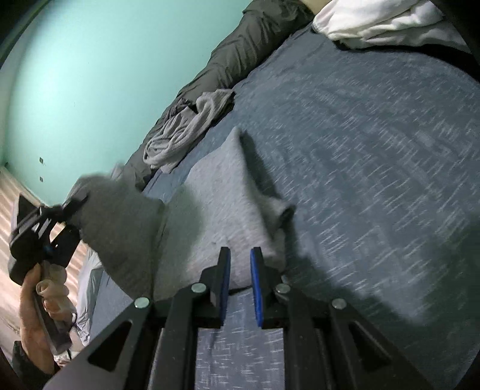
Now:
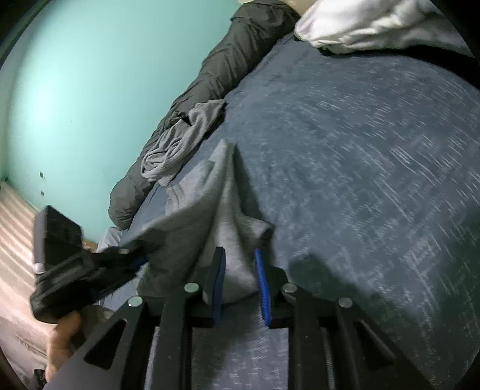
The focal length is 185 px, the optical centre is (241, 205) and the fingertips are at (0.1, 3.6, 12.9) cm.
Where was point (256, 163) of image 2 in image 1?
[271, 146]
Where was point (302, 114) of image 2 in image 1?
[320, 100]
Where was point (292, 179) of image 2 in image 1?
[312, 160]
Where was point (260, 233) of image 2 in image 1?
[280, 211]
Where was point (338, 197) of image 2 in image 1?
[365, 175]
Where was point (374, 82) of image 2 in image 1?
[392, 74]
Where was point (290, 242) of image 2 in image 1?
[314, 222]
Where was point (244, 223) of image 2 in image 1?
[262, 201]
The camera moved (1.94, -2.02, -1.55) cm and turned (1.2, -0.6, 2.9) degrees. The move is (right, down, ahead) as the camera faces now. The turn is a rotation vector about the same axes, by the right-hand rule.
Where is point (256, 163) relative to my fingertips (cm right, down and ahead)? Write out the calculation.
Same point in image 1: (271, 146)
Lens distortion: too large to triangulate
Estimated depth ≈ 28.0 cm
Right of the camera = (x − centre x) × depth / focal length = (256 − 241) × 28.0 / 185 = 2.3 cm
Down from the camera = (y − centre y) × depth / focal length = (163 − 205) × 28.0 / 185 = -6.4 cm
Offset = (right, down, depth) − fingertips = (2.3, -6.4, 28.0) − (0.1, 3.6, 12.9) = (2.2, -10.0, 15.1) cm
Between the fingers? no
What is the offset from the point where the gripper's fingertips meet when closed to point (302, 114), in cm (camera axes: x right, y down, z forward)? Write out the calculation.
Same point in image 1: (320, 100)
Lens distortion: too large to triangulate
Estimated depth ≈ 24.1 cm
Right of the camera ≈ 9.0 cm
Down from the camera ≈ -13.6 cm
Offset = (right, down, depth) − fingertips = (9.0, -13.6, 24.1) − (0.1, 3.6, 12.9) = (8.9, -17.2, 11.2) cm
Between the fingers? no
